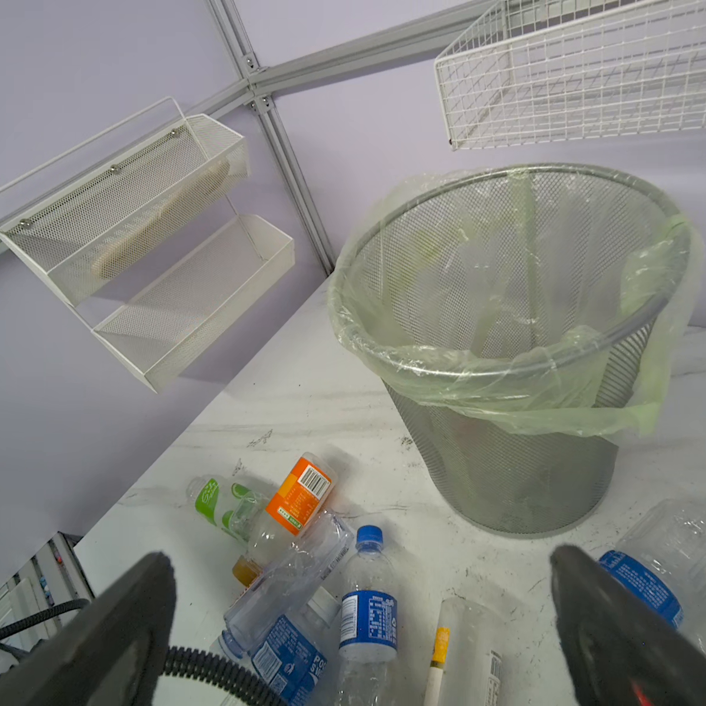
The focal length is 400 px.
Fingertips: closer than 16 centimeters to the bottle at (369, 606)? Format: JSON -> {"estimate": false}
